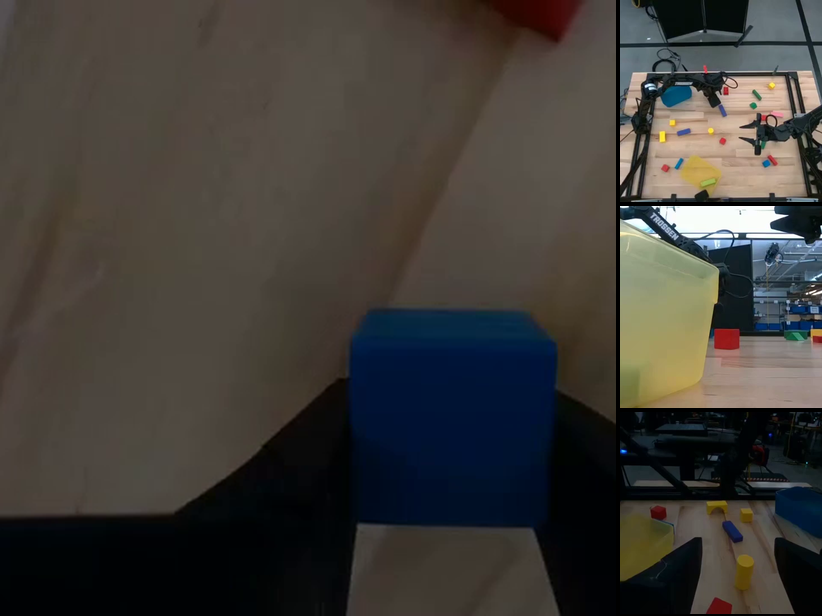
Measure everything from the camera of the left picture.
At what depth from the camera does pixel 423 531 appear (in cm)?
11.3

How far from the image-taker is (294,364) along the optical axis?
115 millimetres

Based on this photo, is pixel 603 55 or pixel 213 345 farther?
pixel 213 345

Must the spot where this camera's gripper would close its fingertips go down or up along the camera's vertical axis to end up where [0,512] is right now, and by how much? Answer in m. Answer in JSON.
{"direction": "down", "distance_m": 0.026}

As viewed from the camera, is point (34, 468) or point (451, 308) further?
point (34, 468)

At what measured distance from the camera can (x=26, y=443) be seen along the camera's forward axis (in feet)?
0.431

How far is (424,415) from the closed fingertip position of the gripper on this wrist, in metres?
0.028

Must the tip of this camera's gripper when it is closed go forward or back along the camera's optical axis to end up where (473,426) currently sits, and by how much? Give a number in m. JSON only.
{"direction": "back", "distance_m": 0.027}

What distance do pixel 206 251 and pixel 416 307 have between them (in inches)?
1.73

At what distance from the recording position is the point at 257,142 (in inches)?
4.40

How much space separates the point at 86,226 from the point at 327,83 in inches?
2.26

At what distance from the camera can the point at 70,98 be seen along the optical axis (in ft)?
0.392

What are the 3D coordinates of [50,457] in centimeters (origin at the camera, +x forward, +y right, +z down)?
(13.0, -5.5, 3.3)

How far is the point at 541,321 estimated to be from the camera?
10.2cm

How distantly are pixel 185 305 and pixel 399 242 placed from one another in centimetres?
4.6

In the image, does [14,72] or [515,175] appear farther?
[14,72]

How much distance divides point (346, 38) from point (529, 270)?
0.056m

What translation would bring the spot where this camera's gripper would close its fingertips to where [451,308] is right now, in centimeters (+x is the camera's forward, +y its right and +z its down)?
(0.0, 0.0, -2.0)

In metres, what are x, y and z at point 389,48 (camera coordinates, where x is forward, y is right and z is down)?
(0.104, 0.016, -0.049)

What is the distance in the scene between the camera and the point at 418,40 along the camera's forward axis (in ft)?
0.335

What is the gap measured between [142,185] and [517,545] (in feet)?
0.348

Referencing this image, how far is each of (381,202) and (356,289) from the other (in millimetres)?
18

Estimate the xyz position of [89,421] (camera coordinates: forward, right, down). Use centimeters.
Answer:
(12.7, -4.6, 2.4)

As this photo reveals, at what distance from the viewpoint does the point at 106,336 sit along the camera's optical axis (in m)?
0.124

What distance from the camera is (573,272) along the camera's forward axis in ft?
0.328
